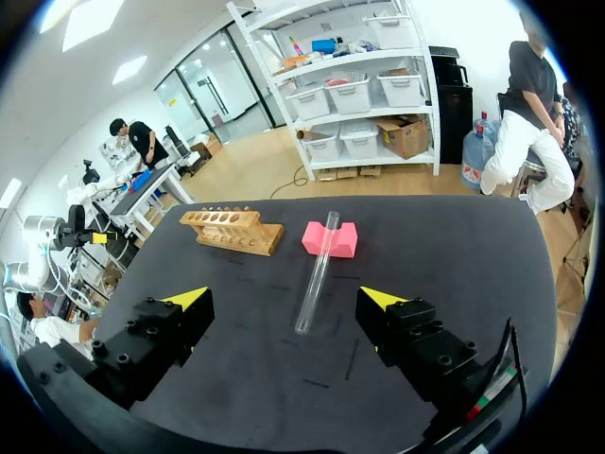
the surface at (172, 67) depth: 288.3 cm
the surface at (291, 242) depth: 37.7 cm
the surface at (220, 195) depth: 240.2 cm
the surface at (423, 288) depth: 22.1 cm
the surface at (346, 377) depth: 18.3 cm
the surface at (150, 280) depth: 46.1 cm
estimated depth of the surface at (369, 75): 125.6 cm
